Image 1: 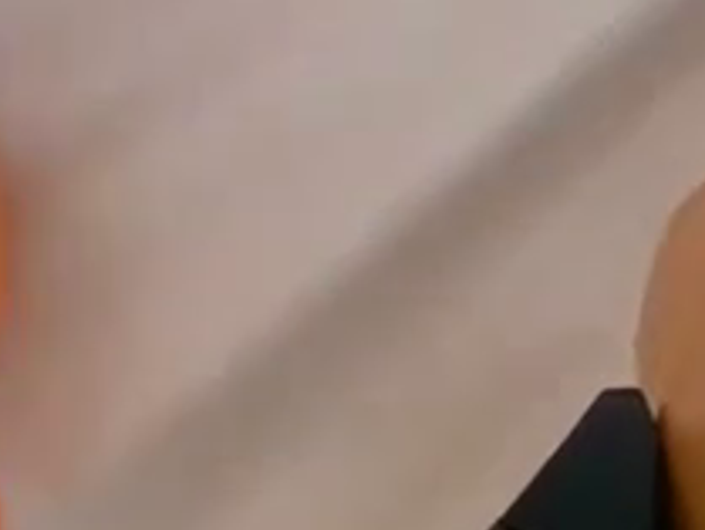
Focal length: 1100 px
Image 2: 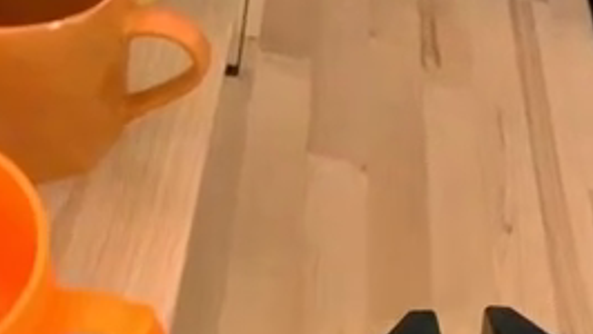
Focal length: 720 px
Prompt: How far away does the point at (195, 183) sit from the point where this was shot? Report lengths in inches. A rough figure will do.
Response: 14 inches

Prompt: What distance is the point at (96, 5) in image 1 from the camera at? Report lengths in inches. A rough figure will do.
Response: 16 inches

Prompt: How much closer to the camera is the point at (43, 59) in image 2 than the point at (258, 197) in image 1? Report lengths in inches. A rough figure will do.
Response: 5 inches

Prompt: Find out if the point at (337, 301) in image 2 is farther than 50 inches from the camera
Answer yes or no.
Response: no

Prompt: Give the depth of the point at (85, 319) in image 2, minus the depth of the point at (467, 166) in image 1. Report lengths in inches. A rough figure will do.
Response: -7 inches

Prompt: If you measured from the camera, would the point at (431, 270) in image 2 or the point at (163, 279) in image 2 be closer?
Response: the point at (163, 279) in image 2

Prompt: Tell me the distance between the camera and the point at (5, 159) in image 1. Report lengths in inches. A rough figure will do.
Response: 16 inches

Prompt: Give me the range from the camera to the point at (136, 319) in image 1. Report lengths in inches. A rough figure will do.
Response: 15 inches

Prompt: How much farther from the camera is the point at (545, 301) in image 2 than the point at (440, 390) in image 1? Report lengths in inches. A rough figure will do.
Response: 5 inches

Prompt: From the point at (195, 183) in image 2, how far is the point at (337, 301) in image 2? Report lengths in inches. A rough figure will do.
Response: 7 inches

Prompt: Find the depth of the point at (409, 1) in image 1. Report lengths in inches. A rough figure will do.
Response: 16 inches

